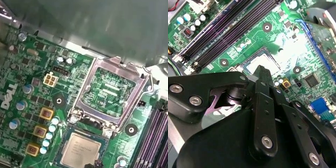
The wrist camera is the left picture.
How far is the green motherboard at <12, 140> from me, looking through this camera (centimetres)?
roughly 20.1 centimetres
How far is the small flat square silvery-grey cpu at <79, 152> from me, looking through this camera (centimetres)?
roughly 19.7 centimetres
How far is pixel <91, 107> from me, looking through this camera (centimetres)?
roughly 20.3 centimetres
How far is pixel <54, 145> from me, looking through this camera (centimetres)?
roughly 20.2 centimetres
